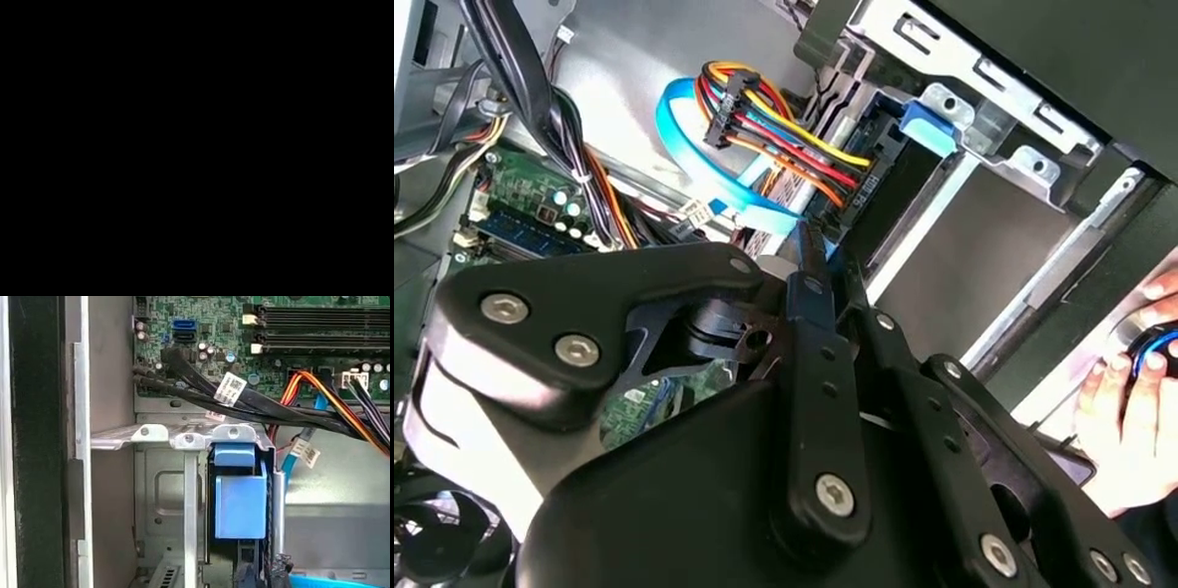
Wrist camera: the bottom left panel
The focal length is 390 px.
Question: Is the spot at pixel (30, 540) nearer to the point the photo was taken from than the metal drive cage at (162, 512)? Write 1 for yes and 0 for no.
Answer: 1

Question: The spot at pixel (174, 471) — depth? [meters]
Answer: Roughly 0.322 m from the viewpoint.

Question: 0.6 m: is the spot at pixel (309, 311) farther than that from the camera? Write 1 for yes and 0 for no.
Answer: 0

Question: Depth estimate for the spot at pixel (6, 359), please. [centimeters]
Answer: Maybe 33.2 cm.

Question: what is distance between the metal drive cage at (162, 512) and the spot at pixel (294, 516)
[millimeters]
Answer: I get 107 mm.

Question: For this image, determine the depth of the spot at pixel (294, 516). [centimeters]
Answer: 31.8 cm.

